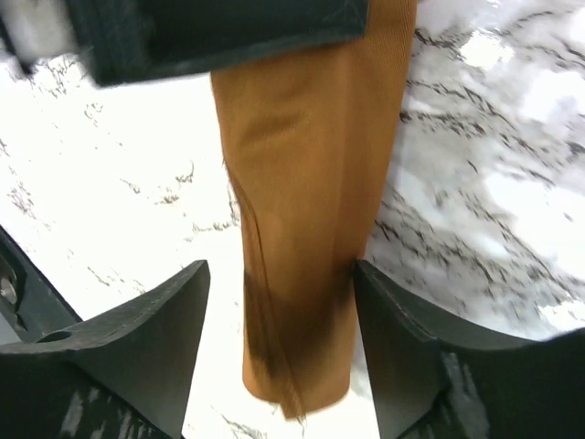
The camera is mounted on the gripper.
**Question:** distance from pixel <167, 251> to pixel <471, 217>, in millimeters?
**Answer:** 179 mm

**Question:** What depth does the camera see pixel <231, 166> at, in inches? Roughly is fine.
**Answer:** 5 in

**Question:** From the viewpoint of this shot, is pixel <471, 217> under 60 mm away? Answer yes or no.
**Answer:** no

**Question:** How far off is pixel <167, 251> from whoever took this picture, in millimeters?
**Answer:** 232 mm

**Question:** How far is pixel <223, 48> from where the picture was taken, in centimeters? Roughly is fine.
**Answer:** 8 cm

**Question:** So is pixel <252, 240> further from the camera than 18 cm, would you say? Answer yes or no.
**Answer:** no

